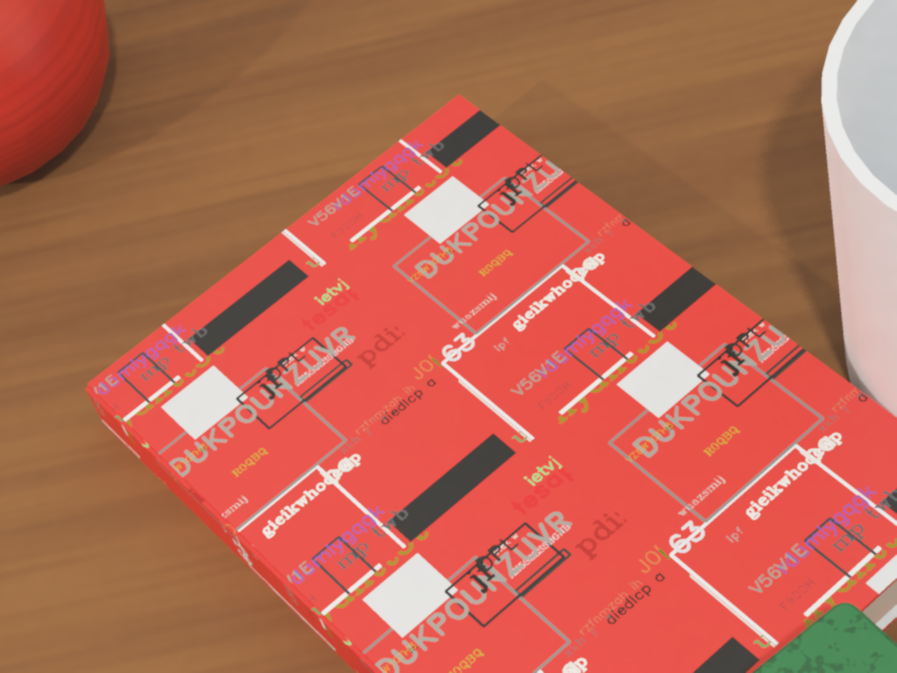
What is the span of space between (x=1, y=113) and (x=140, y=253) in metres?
0.052

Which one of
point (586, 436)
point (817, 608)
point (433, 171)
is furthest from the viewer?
point (433, 171)

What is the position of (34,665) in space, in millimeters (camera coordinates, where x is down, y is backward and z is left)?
(76, -546, 96)

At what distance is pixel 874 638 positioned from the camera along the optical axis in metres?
0.469

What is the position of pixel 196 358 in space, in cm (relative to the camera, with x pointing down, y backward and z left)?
(0.5, -57.0, 6.1)

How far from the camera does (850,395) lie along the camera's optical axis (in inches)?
20.81

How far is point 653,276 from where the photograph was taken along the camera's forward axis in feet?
1.834

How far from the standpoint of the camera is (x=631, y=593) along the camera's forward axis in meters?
0.509

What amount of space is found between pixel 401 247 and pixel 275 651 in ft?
0.349

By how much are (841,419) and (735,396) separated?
25 millimetres

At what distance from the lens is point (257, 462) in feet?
1.800

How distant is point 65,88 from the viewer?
60.4 cm

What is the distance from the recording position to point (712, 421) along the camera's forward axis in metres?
0.531

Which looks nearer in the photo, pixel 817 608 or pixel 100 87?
pixel 817 608

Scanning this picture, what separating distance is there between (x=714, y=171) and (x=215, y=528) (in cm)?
15.5

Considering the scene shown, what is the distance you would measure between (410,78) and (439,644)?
0.185 meters

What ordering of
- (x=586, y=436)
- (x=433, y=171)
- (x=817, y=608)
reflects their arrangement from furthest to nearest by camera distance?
(x=433, y=171) > (x=586, y=436) > (x=817, y=608)

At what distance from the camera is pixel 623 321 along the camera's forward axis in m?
0.553

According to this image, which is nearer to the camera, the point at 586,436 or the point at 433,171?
the point at 586,436

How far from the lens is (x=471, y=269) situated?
0.571 metres

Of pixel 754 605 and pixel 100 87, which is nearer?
pixel 754 605

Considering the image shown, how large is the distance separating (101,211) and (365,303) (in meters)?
0.096

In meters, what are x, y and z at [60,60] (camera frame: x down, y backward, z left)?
(-0.070, -0.600, 0.098)
